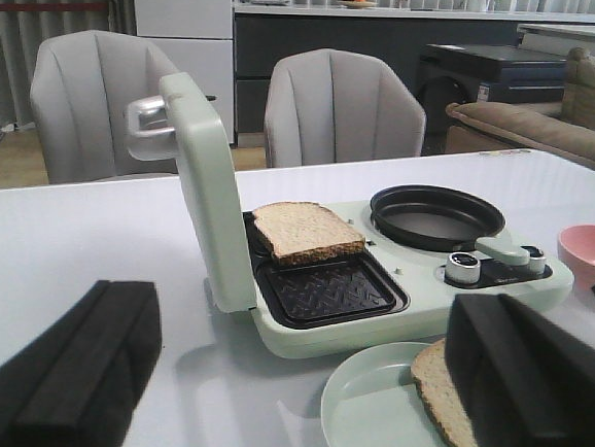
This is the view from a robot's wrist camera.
Need depth of the surface at column 165, row 89 from the camera. Give it in centimeters.
approximately 47.4 cm
Need depth of the surface at column 473, row 373 from the camera. Give it in centimeters.
approximately 9.5 cm
Need depth of the surface at column 255, row 270 from the camera. Give it in centimeters.
approximately 52.3 cm
Need depth of the surface at column 421, row 425 from the camera. Give it in centimeters.
approximately 42.1 cm
Need depth of the surface at column 23, row 442 from the camera. Give it in centimeters.
approximately 7.0 cm
Need depth of the surface at column 77, row 179 from the camera. Give it in centimeters.
approximately 160.4 cm
